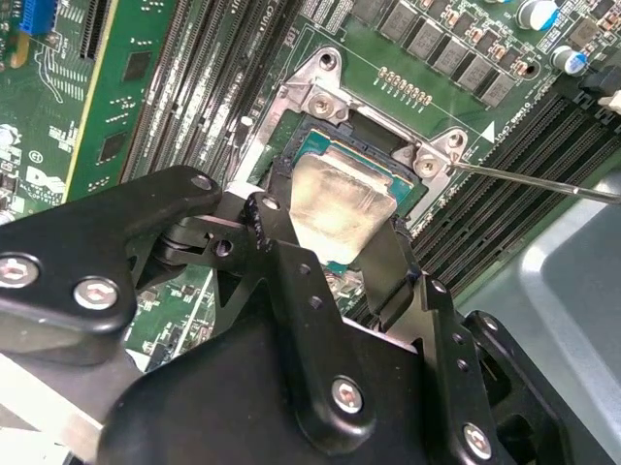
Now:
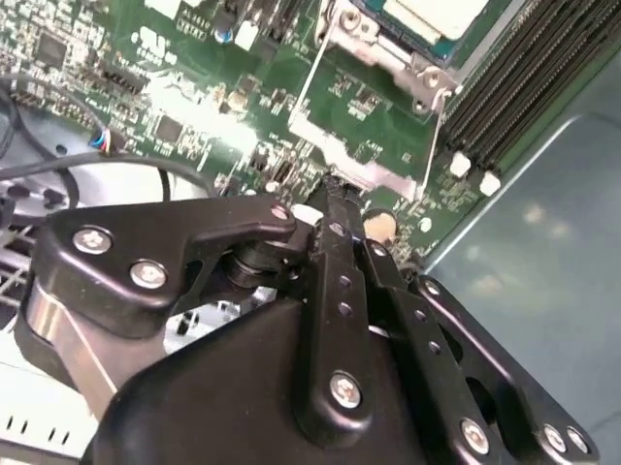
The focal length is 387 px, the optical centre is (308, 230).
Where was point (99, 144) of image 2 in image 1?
hidden
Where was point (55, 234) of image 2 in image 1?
out of view
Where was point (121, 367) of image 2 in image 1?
on the gripper
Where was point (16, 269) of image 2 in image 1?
out of view
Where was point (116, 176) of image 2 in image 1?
hidden
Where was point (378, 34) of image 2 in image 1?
hidden
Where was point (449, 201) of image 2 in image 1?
hidden
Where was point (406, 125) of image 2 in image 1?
hidden
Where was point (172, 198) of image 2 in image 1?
hidden
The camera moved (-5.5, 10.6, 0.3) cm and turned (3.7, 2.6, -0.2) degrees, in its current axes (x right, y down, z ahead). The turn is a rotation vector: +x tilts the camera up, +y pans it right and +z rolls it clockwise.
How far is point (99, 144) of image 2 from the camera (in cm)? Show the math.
Same point in image 1: hidden, so can't triangulate
Estimated depth ≈ 17.4 cm
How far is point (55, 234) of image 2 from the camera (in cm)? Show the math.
Same point in image 1: out of view, so can't triangulate
Estimated depth ≈ 6.6 cm
